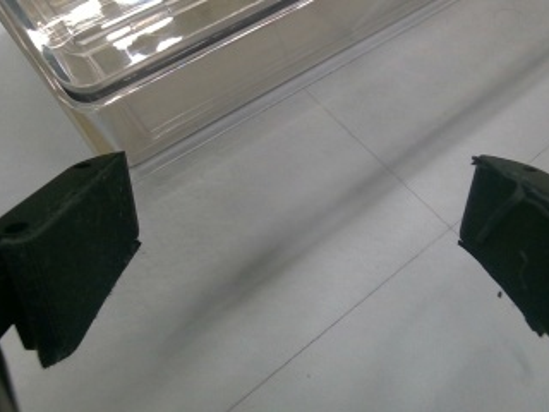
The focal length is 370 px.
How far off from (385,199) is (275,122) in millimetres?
59

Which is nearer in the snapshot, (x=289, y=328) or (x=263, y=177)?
(x=289, y=328)

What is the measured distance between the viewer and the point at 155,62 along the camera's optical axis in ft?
0.253

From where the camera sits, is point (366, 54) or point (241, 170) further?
point (366, 54)

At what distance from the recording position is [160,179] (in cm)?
15.5

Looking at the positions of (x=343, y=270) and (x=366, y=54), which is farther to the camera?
(x=366, y=54)

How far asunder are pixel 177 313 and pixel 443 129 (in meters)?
0.136

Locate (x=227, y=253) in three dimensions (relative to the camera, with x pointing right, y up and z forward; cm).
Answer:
(-1.8, -1.8, 14.0)

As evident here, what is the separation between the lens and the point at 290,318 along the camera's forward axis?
0.129m

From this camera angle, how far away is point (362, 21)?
0.651ft

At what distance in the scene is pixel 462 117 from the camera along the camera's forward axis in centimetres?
17.0

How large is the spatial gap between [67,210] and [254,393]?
3.33 inches

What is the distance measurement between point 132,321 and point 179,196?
51mm

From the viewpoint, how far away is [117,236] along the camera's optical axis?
0.265ft

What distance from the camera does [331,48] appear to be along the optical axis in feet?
0.624

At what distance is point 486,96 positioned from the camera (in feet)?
0.577

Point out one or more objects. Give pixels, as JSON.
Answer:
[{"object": "box", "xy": [168, 69]}]

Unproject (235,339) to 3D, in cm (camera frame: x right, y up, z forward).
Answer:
(-1.3, -4.5, 12.6)
